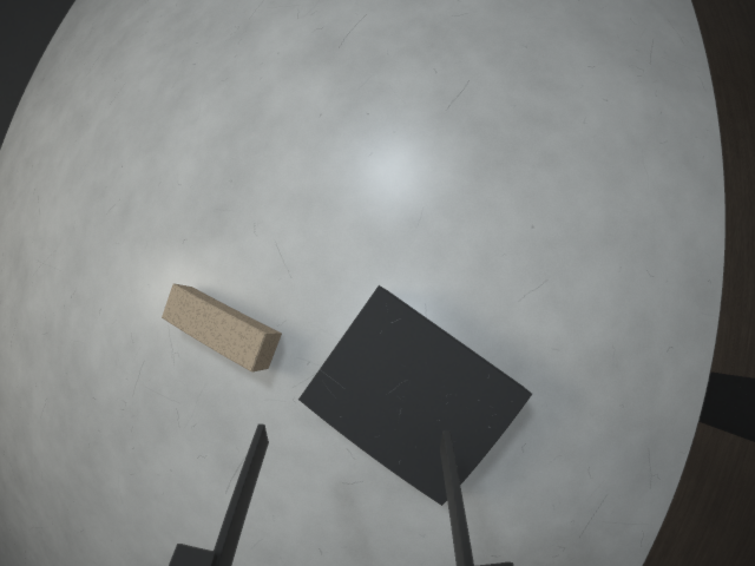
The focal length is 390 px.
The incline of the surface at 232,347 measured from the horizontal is 0 deg.
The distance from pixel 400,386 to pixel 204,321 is 129 millimeters.
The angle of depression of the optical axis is 77 deg.
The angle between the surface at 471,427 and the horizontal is 0 deg.
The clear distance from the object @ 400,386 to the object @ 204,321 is 35 millimeters.
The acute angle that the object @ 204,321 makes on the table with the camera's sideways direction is 23 deg.
